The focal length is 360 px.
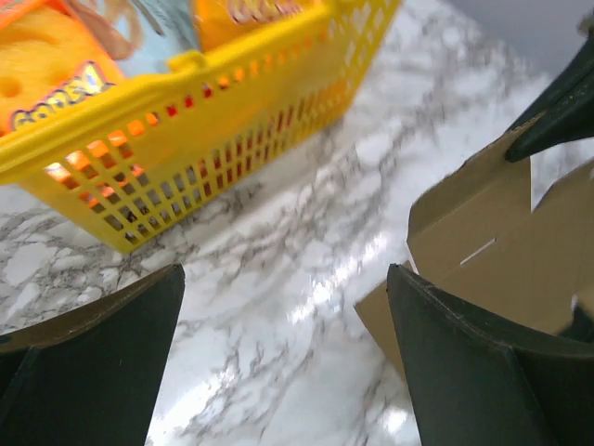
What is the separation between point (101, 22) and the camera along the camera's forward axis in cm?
31.7

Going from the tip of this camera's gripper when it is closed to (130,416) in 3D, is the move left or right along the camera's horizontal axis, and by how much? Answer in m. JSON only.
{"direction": "left", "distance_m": 0.042}

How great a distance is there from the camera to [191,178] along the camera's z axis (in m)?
0.389

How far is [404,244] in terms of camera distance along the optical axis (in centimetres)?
47.1

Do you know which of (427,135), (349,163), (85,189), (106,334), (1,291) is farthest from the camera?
(427,135)

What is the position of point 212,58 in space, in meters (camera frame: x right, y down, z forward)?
(-0.062, -0.121, 0.258)

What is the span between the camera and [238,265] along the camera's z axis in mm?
439

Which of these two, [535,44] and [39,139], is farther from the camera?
[535,44]

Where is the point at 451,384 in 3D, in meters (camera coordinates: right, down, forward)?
(0.037, 0.038, 0.088)

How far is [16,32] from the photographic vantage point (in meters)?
0.263

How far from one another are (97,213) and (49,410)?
286 millimetres

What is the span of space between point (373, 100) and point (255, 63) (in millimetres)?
322

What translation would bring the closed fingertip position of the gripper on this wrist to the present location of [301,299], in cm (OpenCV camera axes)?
(0.8, 6.6, 27.8)

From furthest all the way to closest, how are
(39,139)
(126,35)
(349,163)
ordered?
(349,163), (126,35), (39,139)

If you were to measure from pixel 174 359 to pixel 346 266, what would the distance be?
22.2cm

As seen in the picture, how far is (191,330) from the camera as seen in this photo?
40.0 cm

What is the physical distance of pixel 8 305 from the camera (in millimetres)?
392

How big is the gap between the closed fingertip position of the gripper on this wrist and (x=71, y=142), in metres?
0.175

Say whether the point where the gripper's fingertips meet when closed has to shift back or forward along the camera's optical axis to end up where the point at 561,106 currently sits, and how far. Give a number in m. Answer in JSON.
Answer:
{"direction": "forward", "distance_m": 0.033}

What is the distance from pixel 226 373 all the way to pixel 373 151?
1.172ft

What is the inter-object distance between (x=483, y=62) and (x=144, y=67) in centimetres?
59.2

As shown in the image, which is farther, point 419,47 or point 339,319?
point 419,47

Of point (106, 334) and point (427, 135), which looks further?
point (427, 135)

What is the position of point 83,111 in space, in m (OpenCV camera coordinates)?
(-0.130, -0.070, 0.217)

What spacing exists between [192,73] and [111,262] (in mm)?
274

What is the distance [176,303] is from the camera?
0.467 ft

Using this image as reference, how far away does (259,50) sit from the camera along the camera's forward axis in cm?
27.8
